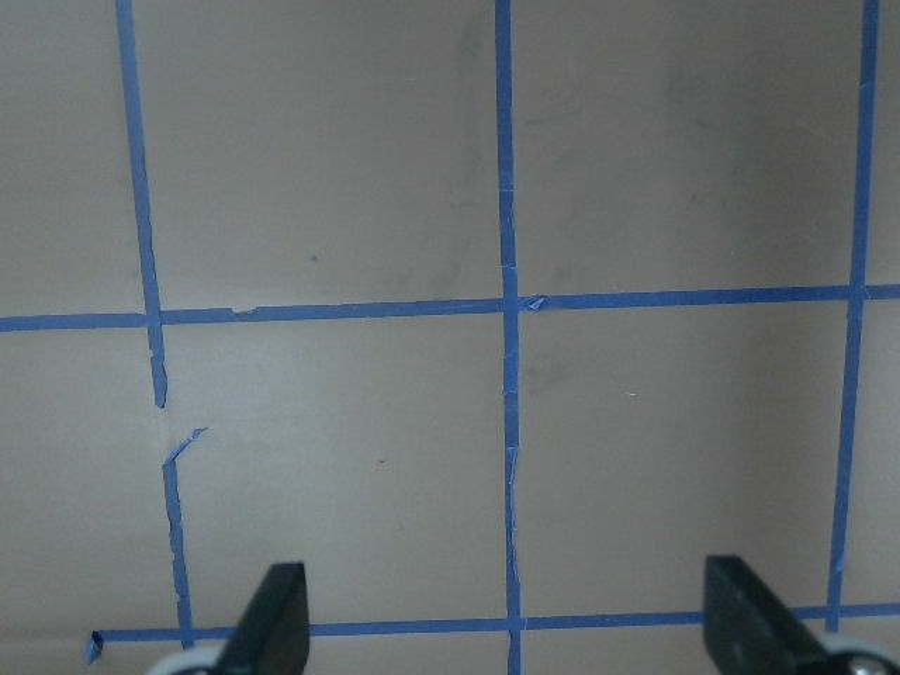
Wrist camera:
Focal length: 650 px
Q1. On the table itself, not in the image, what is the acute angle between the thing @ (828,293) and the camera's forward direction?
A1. 87 deg

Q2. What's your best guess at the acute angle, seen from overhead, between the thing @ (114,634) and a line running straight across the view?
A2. 1 deg

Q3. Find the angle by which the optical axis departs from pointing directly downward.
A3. 9 deg

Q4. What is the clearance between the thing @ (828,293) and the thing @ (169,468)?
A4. 24.0 cm

